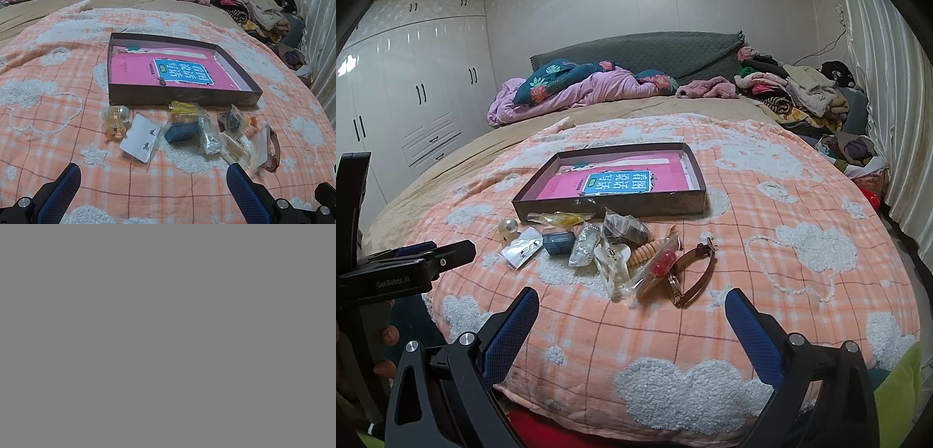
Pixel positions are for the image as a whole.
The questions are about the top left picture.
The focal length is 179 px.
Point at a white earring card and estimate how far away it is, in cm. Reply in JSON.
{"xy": [140, 139], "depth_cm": 22.8}
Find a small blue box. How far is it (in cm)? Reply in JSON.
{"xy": [181, 131], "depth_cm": 23.5}
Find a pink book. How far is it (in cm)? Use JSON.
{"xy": [147, 71], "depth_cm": 35.1}
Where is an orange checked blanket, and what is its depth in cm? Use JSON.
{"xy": [8, 135], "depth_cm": 20.1}
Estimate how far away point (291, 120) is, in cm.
33.2
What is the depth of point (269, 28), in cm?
134.1
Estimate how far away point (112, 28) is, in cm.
49.3
